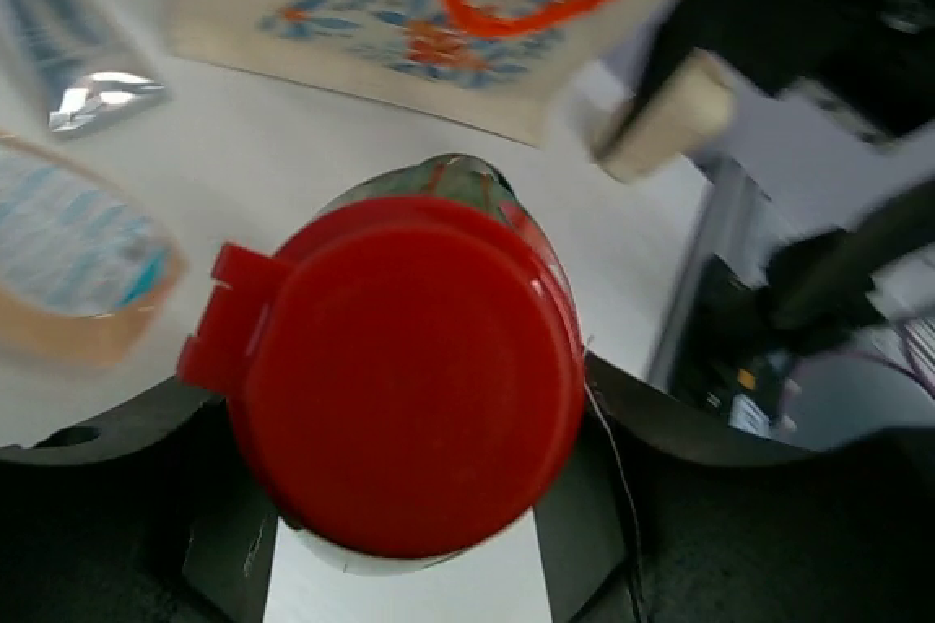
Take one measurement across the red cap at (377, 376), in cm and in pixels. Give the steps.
Real size ≈ 4.0 cm
Edges: (254, 472), (536, 254)
Size in the image = √((536 − 254)² + (472 − 254)²) = 356 px
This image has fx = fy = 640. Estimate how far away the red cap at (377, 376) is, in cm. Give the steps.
Distance from the camera = focal length × real size / size in the image = 640 × 4.0 / 356 = 7.2 cm
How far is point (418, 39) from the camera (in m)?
0.45
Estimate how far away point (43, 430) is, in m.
0.29
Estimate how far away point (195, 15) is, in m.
0.41
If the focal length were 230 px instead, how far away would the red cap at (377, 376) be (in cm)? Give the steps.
Distance from the camera = focal length × real size / size in the image = 230 × 4.0 / 356 = 2.6 cm
